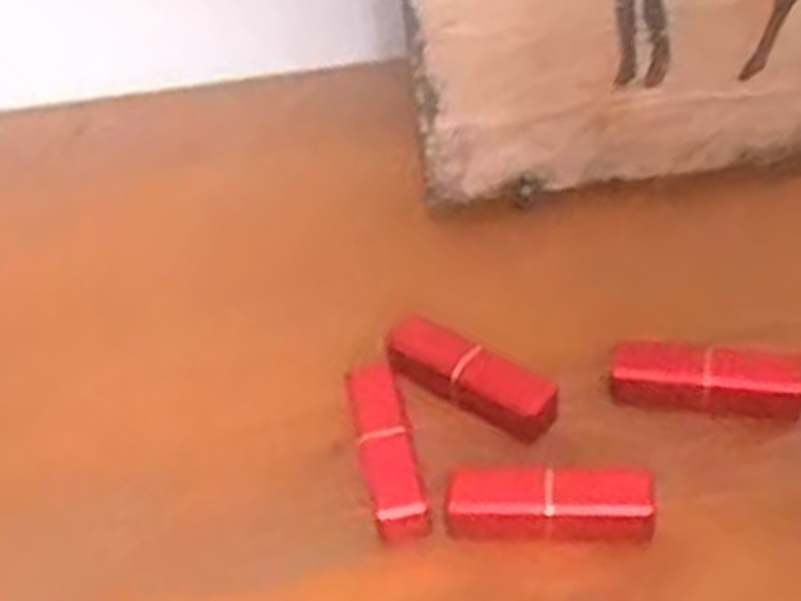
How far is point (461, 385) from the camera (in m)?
0.536
